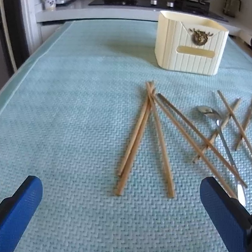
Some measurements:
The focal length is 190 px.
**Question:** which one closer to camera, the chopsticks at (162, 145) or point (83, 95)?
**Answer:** The closer one is the chopsticks at (162, 145).

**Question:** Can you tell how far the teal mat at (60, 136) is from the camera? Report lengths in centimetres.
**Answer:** 27.2cm from the camera.

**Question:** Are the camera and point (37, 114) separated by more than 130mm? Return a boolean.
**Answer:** True

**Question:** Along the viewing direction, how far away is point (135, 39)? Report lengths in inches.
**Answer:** Its depth is about 23.1in.

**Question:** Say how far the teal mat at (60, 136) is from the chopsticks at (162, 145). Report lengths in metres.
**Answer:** approx 0.151m

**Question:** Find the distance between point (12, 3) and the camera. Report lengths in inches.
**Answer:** 23.6in from the camera.

